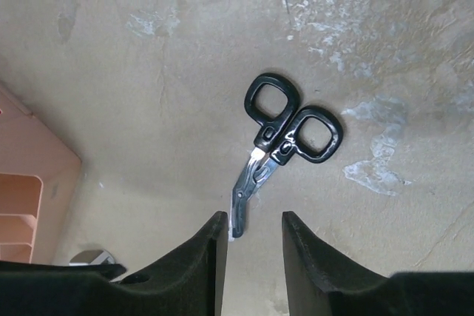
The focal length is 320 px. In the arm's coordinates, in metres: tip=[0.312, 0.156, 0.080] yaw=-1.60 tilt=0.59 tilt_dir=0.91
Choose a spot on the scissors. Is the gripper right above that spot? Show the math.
Scissors: at (279, 143)
Going straight down, the gripper lands at: (305, 158)
Error right in the image ≈ -0.017 m
Error up in the image ≈ 0.007 m
Image right, in the arm's axes = (cos(yaw), sin(yaw)) = (cos(-1.60), sin(-1.60)) = (-0.029, -1.000)
Image up, in the arm's axes = (-sin(yaw), cos(yaw)) = (1.000, -0.029)
Move = error right · image right + error up · image up = -0.017 · (-0.029, -1.000) + 0.007 · (1.000, -0.029) = (0.007, 0.017) m
New position = tip + move = (0.312, 0.156) + (0.007, 0.017) = (0.319, 0.173) m
Distance to move = √(0.007² + 0.017²) = 0.018 m
Lined up (within 0.02 m)? 0.018 < 0.02, so yes
